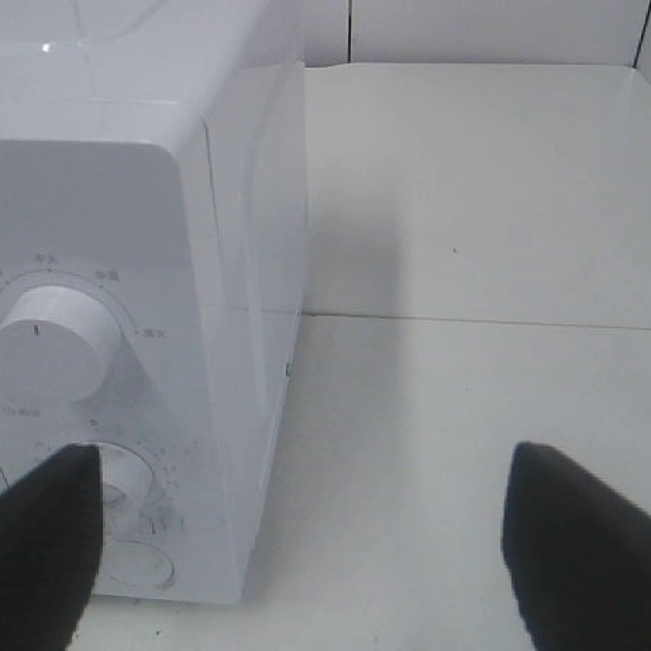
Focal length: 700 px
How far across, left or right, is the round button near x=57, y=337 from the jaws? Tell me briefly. Something like 3 in to the left.
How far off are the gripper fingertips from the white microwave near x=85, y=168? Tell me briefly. About 5 in.
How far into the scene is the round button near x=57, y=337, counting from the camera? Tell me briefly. 9 in.
